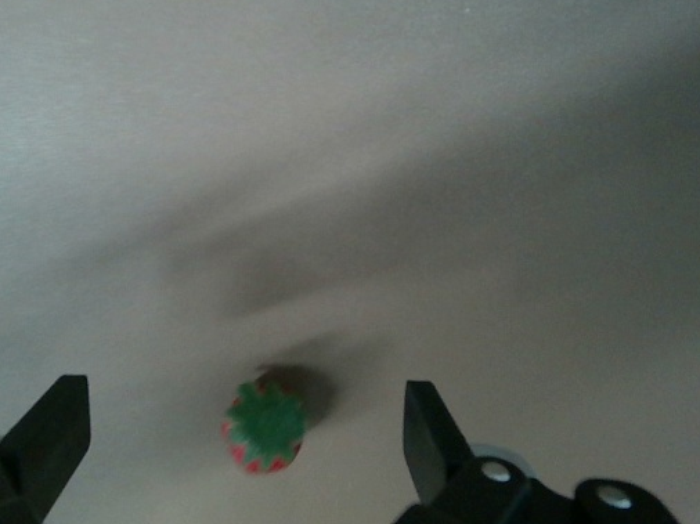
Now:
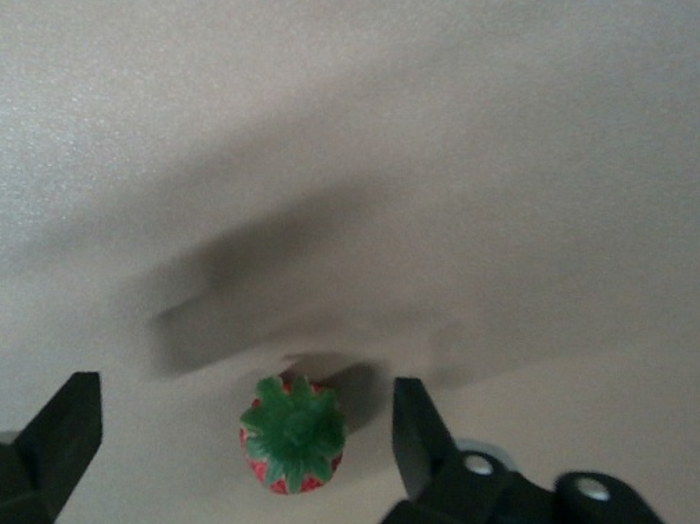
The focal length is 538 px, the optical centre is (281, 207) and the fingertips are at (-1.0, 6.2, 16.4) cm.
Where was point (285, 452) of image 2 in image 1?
[259, 441]
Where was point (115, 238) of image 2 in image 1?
[121, 260]
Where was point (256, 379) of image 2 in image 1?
[235, 383]
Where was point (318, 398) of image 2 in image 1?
[286, 398]
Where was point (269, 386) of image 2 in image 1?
[247, 388]
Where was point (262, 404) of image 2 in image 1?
[241, 402]
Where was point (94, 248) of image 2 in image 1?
[102, 266]
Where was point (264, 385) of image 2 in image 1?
[243, 387]
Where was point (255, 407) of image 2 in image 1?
[235, 404]
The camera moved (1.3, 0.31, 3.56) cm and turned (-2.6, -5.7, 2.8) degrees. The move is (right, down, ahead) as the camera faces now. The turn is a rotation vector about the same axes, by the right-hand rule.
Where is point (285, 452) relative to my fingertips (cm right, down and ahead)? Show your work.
Same point in image 1: (259, 441)
Lens distortion: small
Corrected for the turn = (259, 441) rotated by (2.6, 5.7, -2.8) degrees = (323, 412)
Shift in y = 412 - 452 = -40 px
Pixels from centre = 412 - 207 = 205 px
Depth = (focal length · move down - pixels from centre · move ahead) / shift = (538 · 0.31 - 205 · 3.56) / (-40) = (166.78 - 729.8) / (-40) = -563.02 / (-40) = 14.1 cm
Right of the camera = (x - centre x) · depth / focal length = (285 - 281) · 14.1 / 538 = 0.1 cm
Down from the camera = (y - centre y) · depth / focal length = (452 - 207) · 14.1 / 538 = 6.4 cm
Offset = (right, down, depth) - fingertips = (0.1, 6.4, 14.1) - (-1.0, 6.2, 16.4) = (1.1, 0.2, -2.3) cm
Would closing now pinch that exact spot? yes
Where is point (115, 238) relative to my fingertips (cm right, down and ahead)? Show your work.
Same point in image 1: (121, 260)
Lens distortion: small
Corrected for the turn = (121, 260) rotated by (2.6, 5.7, -2.8) degrees = (180, 241)
Shift in x = 180 - 115 = 65 px
Pixels from centre = 180 - 281 = -101 px
Depth = (focal length · move right - pixels from centre · move ahead) / shift = (538 · 1.3 - (-101) · 3.56) / 65 = (699.4 - (-359.56)) / 65 = 1058.96 / 65 = 16.3 cm
Right of the camera = (x - centre x) · depth / focal length = (115 - 281) · 16.3 / 538 = -5.0 cm
Down from the camera = (y - centre y) · depth / focal length = (238 - 207) · 16.3 / 538 = 0.9 cm
Offset = (right, down, depth) - fingertips = (-5.0, 0.9, 16.3) - (-1.0, 6.2, 16.4) = (-4.0, -5.3, -0.1) cm
Would closing now pinch that exact spot? no
